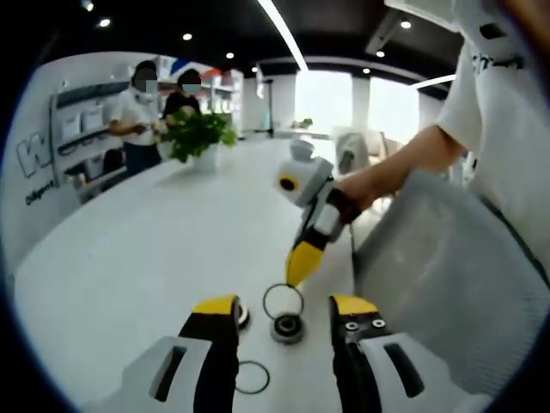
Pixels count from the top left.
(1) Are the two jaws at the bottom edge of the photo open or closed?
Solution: Open
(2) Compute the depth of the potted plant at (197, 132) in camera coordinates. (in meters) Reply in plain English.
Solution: In this image, the depth of the potted plant at (197, 132) is roughly 0.659 metres.
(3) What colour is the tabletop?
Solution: The tabletop is white.
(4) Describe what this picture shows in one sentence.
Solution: A wide-angle view over a white table shows gripper jaws near some rings and a small round part, with a person holding another gripper tool on the right and two people standing in the background.
